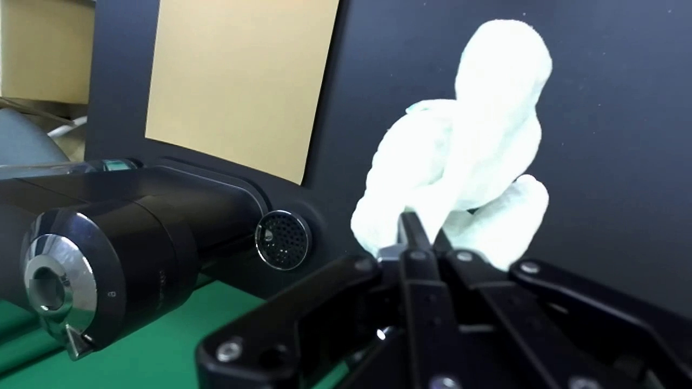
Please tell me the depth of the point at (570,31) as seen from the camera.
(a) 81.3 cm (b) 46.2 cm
b
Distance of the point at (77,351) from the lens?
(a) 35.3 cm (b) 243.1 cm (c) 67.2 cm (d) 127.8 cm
a
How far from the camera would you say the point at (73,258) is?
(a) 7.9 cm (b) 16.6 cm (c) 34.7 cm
c
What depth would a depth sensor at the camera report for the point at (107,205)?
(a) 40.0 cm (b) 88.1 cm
a
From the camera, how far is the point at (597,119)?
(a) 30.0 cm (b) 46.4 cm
b
